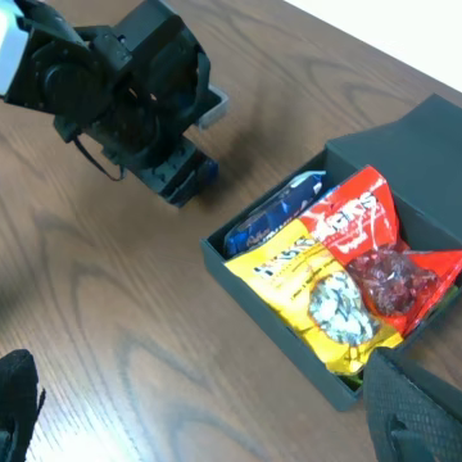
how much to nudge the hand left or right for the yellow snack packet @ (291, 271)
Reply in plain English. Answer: About 89 millimeters to the right.
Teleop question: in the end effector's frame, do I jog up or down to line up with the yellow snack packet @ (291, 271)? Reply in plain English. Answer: Go down.
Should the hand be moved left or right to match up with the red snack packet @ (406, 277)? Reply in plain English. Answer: From what I can see, right.
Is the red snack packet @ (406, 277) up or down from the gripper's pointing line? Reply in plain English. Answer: Go down.
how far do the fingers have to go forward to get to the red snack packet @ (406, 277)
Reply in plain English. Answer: Close to 268 millimeters.
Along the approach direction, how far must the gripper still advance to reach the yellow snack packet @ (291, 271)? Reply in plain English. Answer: Approx. 268 millimeters.
